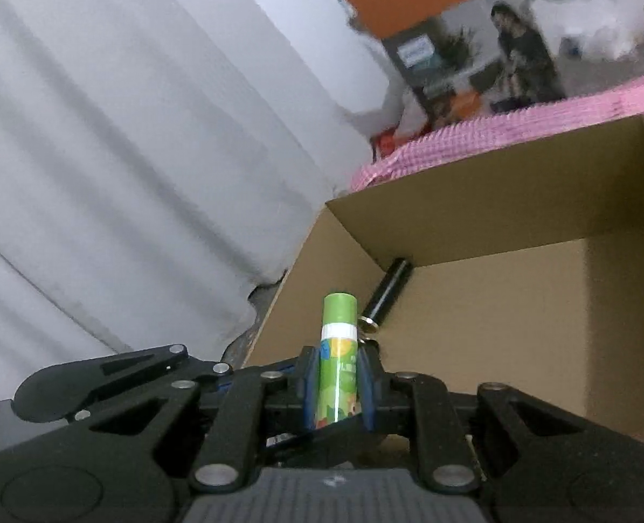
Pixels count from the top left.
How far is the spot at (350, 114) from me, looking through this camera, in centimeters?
148.4 centimeters.
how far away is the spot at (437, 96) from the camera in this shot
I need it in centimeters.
111.9 centimeters.
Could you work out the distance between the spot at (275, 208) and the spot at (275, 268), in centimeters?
22.8 centimeters.
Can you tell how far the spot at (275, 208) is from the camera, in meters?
1.476 meters.
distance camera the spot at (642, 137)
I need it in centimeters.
21.3 centimeters.
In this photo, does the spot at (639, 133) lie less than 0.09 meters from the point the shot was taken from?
No.
